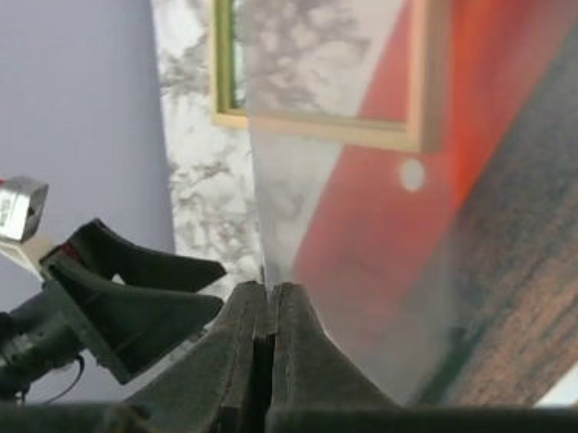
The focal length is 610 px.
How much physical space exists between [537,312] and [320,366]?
360 millimetres

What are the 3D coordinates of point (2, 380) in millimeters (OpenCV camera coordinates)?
(-209, 119, 442)

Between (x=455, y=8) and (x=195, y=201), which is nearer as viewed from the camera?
(x=455, y=8)

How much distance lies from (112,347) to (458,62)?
12.40 inches

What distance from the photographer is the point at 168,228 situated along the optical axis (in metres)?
0.948

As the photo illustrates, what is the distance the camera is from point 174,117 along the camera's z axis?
0.844 m

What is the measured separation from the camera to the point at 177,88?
0.823 metres

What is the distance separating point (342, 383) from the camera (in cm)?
8.1

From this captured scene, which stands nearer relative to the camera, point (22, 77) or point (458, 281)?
point (458, 281)

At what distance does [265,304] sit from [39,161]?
80.0 centimetres

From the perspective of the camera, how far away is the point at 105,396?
2.975 ft

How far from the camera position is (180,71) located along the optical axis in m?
0.812

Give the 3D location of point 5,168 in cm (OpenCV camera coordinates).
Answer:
(-38.2, -6.5, 81.4)

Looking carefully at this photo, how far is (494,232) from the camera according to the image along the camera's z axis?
1.401 feet

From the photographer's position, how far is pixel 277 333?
0.338ft

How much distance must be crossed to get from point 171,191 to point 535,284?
60.1 centimetres

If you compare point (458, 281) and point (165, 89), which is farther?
point (165, 89)

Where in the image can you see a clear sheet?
(326, 69)
